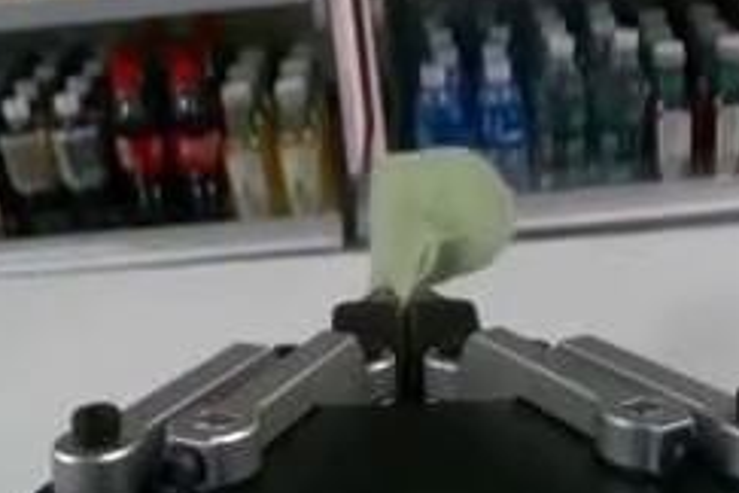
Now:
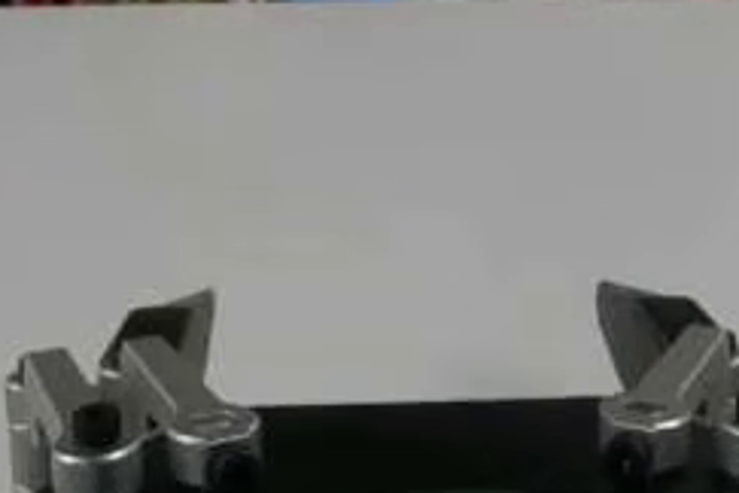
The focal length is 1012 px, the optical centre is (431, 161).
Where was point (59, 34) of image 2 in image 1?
[143, 317]
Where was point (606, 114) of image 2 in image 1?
out of view
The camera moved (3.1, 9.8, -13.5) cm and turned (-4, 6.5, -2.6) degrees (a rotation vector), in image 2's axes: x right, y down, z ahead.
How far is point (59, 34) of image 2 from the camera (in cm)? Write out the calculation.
Same point in image 1: (143, 317)
Lens distortion: small
Without the rotation = (143, 317) rotated by (4, -6.5, 2.6) degrees = (12, 234)
Shift in y = 234 - 34 = 200 px
Pixels from centre = 234 - 161 = 73 px
Depth = (focal length * move down - pixels from centre * move ahead) / shift = (1012 * 9.8 - 73 * (-13.5)) / 200 = (9917.6 - (-985.5)) / 200 = 10903.1 / 200 = 54.5 cm
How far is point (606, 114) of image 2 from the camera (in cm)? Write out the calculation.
Same point in image 1: out of view, so can't triangulate
Depth: about 47.9 cm
